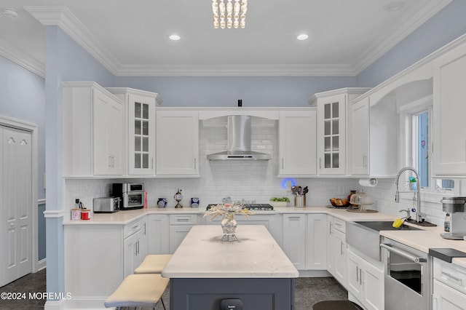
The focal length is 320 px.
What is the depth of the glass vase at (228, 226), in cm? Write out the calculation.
Endpoints: (229, 214), (231, 241)
True size ≈ 21.6 cm
Size in pixels = √((231 − 229)² + (241 − 214)²) = 27 px
Distance = focal length × true size / size in pixels = 320 × 21.6 / 27 = 256.0 cm
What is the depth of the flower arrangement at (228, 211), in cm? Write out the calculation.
Endpoints: (203, 216), (252, 212)
True size ≈ 39.5 cm
Size in pixels = √((252 − 203)² + (216 − 212)²) = 49 px
Distance = focal length × true size / size in pixels = 320 × 39.5 / 49 = 258.0 cm
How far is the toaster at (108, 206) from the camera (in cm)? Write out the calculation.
Endpoints: (92, 205), (119, 205)
True size ≈ 34.4 cm
Size in pixels = 119 − 92 = 27 px
Distance = focal length × true size / size in pixels = 320 × 34.4 / 27 = 407.7 cm
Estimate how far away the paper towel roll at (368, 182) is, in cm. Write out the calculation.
Endpoints: (358, 182), (377, 182)
True size ≈ 24.1 cm
Size in pixels = 377 − 358 = 19 px
Distance = focal length × true size / size in pixels = 320 × 24.1 / 19 = 405.9 cm
